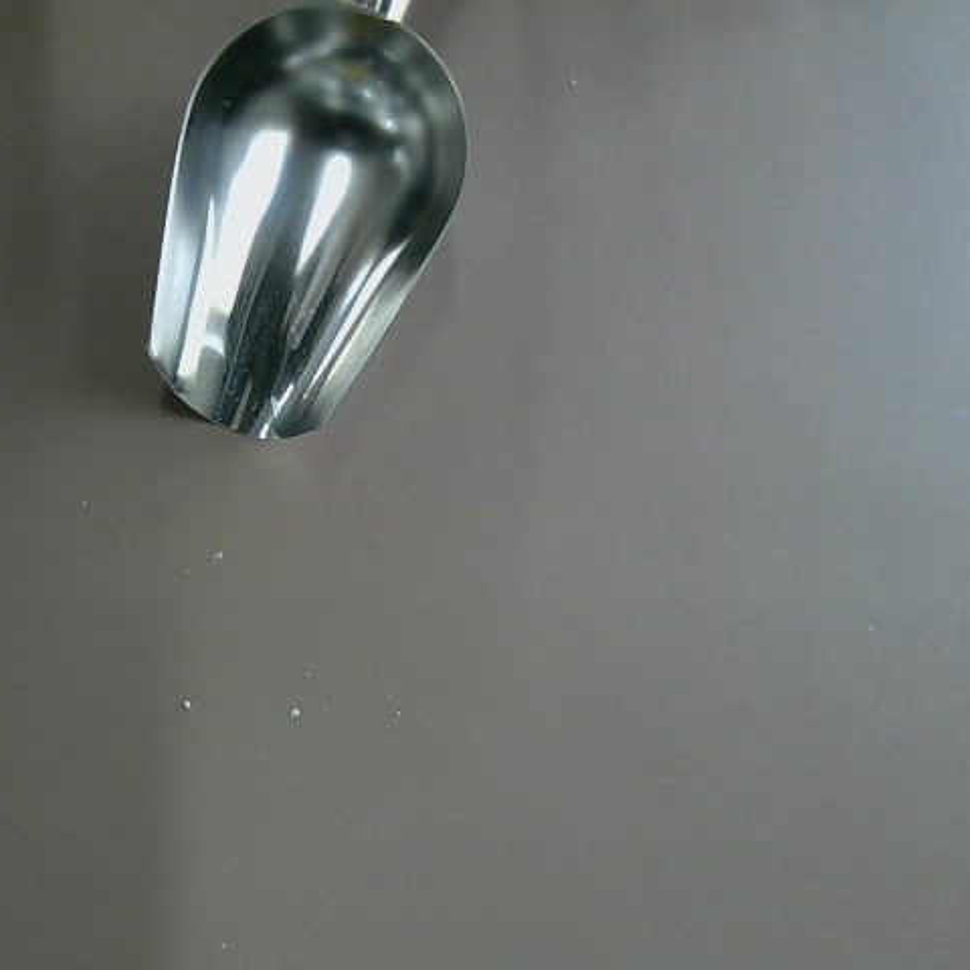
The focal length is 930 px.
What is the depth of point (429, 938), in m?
0.34
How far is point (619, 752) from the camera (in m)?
0.35
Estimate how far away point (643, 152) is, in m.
0.36
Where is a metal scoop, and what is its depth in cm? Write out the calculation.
Position in the image: (298, 225)
Edges: (171, 187), (438, 240)
Size in pixels = √((438 − 171)² + (240 − 187)²) = 272 px
Actual size ≈ 9.3 cm
Depth = focal length × actual size ÷ size in pixels = 930 × 9.3 ÷ 272 = 31.8 cm
